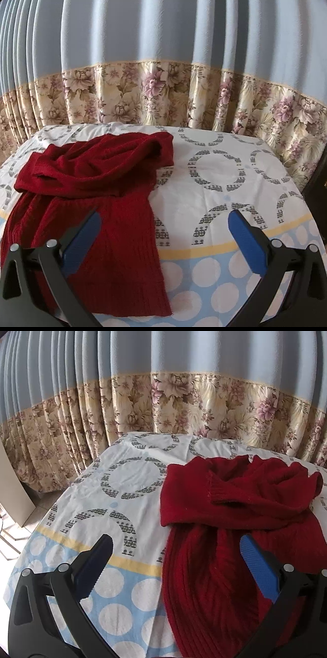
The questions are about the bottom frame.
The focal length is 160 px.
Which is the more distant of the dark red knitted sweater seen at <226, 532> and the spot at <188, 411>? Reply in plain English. My answer is the spot at <188, 411>.
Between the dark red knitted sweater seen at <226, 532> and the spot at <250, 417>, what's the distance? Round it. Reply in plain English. Straight line: 57 cm.
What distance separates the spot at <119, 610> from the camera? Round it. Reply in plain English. I'd say 16 cm.
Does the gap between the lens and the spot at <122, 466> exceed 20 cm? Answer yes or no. Yes
